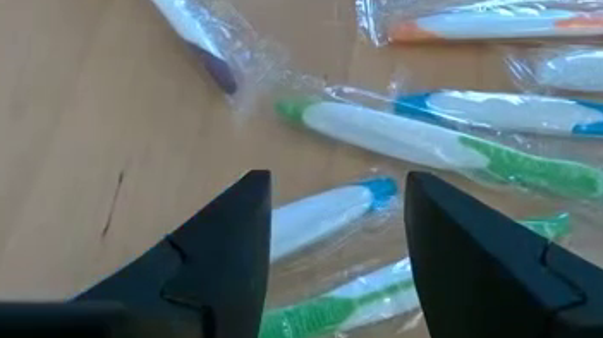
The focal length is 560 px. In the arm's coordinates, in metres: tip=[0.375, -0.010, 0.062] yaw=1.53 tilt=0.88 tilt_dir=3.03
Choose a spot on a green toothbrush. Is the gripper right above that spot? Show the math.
Green toothbrush: pixel (377, 297)
Spot straight below the gripper: (302, 271)
Offset right in the picture ≈ 0.020 m
Offset up in the picture ≈ -0.008 m
Picture right, in the arm's axes = (cos(yaw), sin(yaw)) = (cos(1.53), sin(1.53)) = (0.041, 0.999)
Picture up, in the arm's axes = (-sin(yaw), cos(yaw)) = (-0.999, 0.041)
Move = offset right · picture right + offset up · picture up = 0.020 · (0.041, 0.999) + (-0.008) · (-0.999, 0.041) = (0.009, 0.020) m
Target = tip + move = (0.375, -0.010) + (0.009, 0.020) = (0.384, 0.010) m
Length of the move = √(0.009² + 0.020²) = 0.022 m
Lined up (within 0.02 m)? 0.022 ≥ 0.02, so no
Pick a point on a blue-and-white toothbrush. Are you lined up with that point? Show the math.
Blue-and-white toothbrush: pixel (457, 108)
Spot straight below the gripper: (302, 271)
Offset right in the picture ≈ 0.054 m
Offset up in the picture ≈ 0.054 m
Picture right, in the arm's axes = (cos(yaw), sin(yaw)) = (cos(1.53), sin(1.53)) = (0.041, 0.999)
Picture up, in the arm's axes = (-sin(yaw), cos(yaw)) = (-0.999, 0.041)
Move = offset right · picture right + offset up · picture up = 0.054 · (0.041, 0.999) + 0.054 · (-0.999, 0.041) = (-0.052, 0.056) m
Target = tip + move = (0.375, -0.010) + (-0.052, 0.056) = (0.323, 0.046) m
Length of the move = √((-0.052)² + 0.056²) = 0.076 m
Lined up (within 0.02 m)? 0.076 ≥ 0.02, so no
